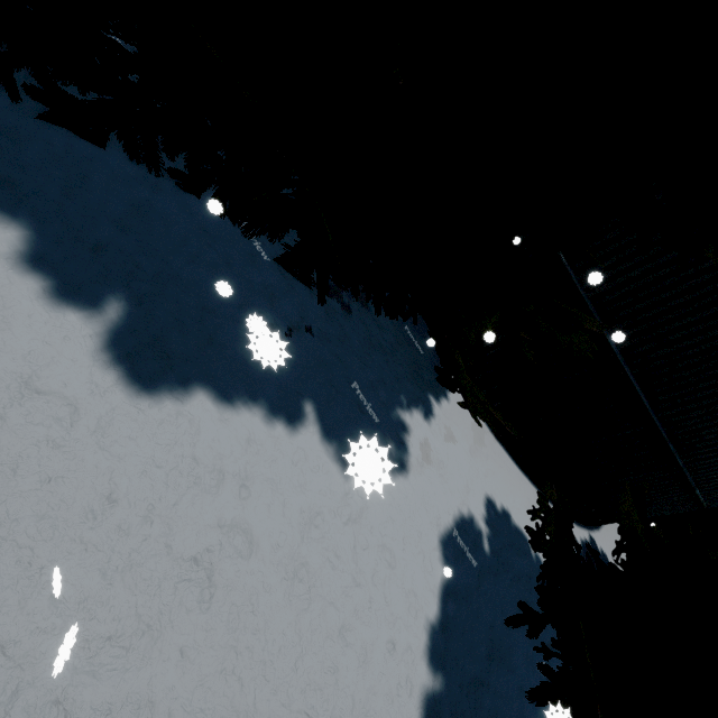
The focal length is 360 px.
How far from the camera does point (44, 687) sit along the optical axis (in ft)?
5.76

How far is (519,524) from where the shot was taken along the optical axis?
6.97 metres

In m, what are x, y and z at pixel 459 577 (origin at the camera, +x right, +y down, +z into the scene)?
(1.32, 2.87, 4.71)

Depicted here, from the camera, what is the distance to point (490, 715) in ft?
13.2

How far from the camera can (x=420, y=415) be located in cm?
583

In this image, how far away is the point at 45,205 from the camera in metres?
2.77

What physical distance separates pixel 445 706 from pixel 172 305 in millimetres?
4726

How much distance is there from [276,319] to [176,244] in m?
1.26

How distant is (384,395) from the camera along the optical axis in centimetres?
527

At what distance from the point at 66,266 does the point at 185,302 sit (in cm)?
89

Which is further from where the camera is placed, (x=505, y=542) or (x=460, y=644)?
(x=505, y=542)

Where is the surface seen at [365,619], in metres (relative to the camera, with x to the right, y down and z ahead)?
(0.06, 2.41, 3.32)

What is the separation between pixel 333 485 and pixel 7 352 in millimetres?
2798

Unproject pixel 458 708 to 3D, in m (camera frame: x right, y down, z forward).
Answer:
(1.03, 3.61, 3.71)

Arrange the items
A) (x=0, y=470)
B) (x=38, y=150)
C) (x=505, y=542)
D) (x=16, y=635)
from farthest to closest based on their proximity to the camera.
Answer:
1. (x=505, y=542)
2. (x=38, y=150)
3. (x=0, y=470)
4. (x=16, y=635)

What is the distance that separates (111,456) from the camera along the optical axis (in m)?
2.37

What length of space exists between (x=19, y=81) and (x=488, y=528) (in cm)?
775

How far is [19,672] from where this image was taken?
172cm

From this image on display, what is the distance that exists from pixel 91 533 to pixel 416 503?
3.60 metres

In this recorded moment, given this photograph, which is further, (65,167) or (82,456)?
(65,167)

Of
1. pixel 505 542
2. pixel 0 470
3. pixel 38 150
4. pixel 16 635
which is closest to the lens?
pixel 16 635

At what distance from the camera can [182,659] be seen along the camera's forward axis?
2199mm
